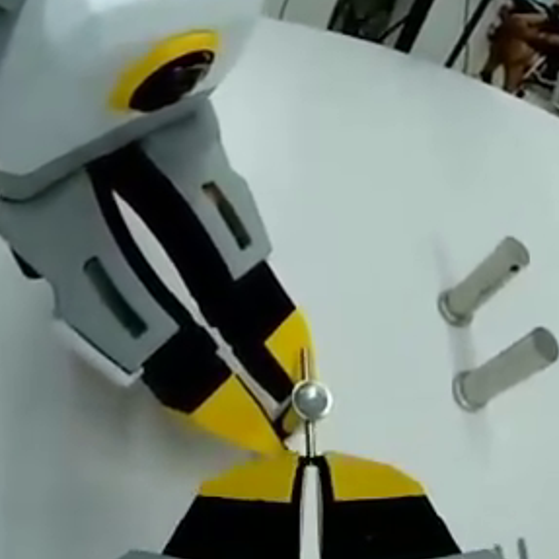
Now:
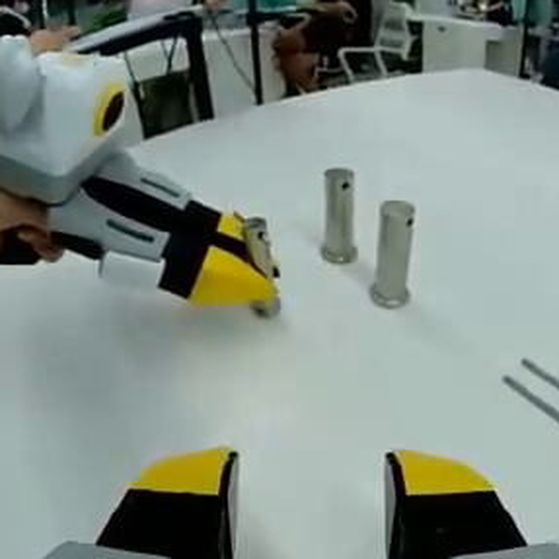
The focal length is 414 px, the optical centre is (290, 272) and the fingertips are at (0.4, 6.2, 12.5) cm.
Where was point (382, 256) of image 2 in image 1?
[495, 363]
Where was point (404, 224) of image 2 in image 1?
[537, 358]
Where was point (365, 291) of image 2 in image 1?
[452, 371]
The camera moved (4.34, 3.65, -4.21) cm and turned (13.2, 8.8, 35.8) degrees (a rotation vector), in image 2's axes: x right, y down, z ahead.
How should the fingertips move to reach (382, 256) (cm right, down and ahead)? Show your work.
In image 1: (495, 363)
Lens distortion: too large to triangulate
Estimated depth ≈ 23.6 cm
Right of the camera ≈ 5.4 cm
Down from the camera ≈ -0.9 cm
From the fingertips = (right, down, depth) - fingertips = (5.4, -0.9, 23.6) - (0.4, 6.2, 12.5) = (5.0, -7.1, 11.1) cm
Between the fingers? no
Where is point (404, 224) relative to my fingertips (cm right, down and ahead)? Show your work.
In image 1: (537, 358)
Lens distortion: too large to triangulate
Estimated depth ≈ 21.7 cm
Right of the camera ≈ 6.1 cm
Down from the camera ≈ -2.6 cm
From the fingertips = (right, down, depth) - fingertips = (6.1, -2.6, 21.7) - (0.4, 6.2, 12.5) = (5.7, -8.8, 9.2) cm
Between the fingers? no
